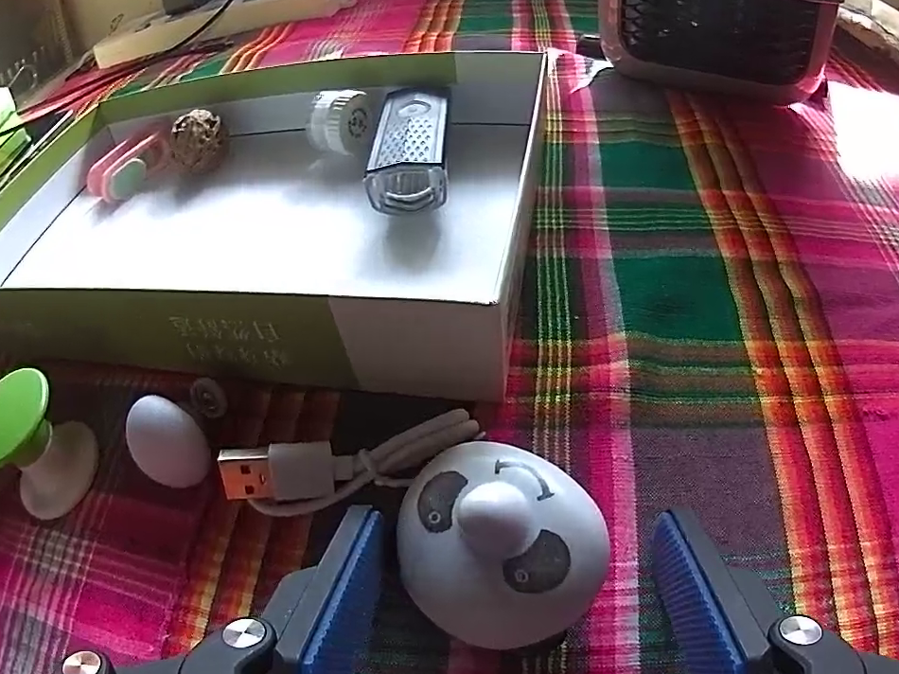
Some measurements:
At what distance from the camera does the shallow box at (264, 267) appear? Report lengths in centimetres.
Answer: About 18.2cm.
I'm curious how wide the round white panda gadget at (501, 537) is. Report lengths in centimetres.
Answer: About 4.1cm.
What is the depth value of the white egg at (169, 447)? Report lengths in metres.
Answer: About 0.119m.
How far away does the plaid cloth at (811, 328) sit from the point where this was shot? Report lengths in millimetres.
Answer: About 161mm.
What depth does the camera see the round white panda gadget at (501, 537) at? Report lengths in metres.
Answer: About 0.098m.
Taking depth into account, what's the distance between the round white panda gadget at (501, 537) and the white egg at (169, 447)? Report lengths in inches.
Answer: About 3.2in.
